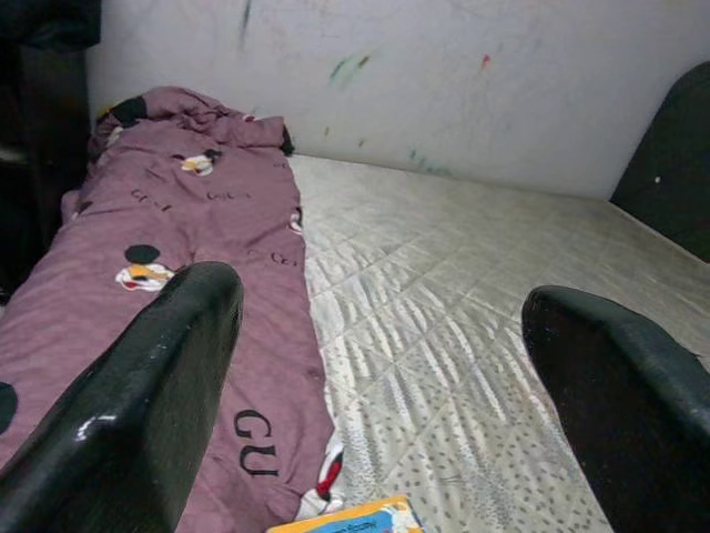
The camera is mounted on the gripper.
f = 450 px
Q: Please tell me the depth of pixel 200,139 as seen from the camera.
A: 116.9 centimeters
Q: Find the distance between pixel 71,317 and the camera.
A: 59.7 centimeters
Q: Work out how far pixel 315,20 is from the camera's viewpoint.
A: 125.1 centimeters
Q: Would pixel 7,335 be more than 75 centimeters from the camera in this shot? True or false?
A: false
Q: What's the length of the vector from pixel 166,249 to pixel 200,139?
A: 50.0 centimeters
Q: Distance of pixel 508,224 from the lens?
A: 130.8 centimeters
